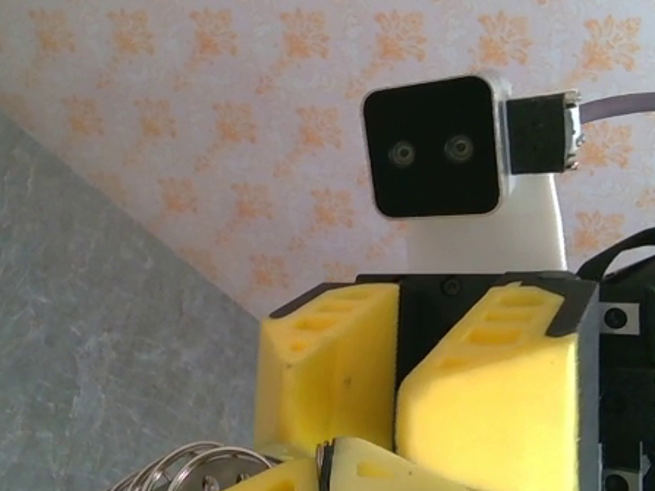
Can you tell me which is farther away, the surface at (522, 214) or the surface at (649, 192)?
The surface at (649, 192)
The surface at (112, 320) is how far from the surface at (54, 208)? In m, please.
0.140 metres
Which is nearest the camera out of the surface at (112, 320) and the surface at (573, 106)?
The surface at (573, 106)
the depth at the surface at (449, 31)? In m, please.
0.539 metres
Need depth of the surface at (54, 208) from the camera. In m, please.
0.598 metres
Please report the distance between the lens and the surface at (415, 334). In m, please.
0.176 metres
